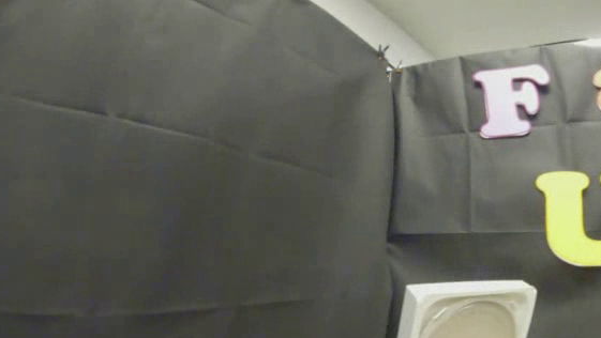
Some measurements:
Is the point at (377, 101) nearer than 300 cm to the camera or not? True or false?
True.
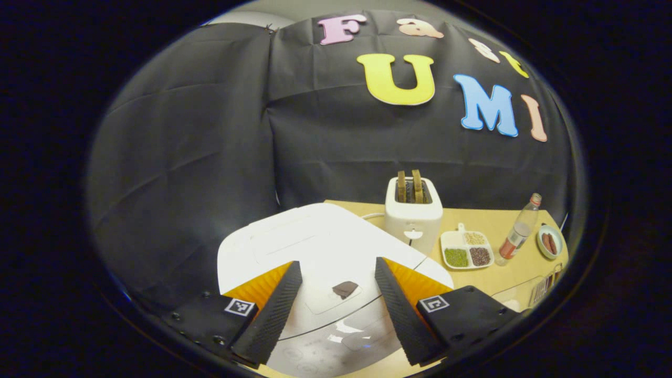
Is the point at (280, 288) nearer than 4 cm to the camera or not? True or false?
False.
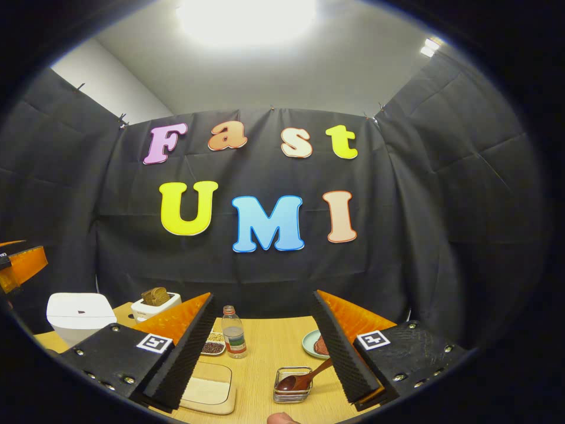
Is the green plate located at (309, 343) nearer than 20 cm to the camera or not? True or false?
False.
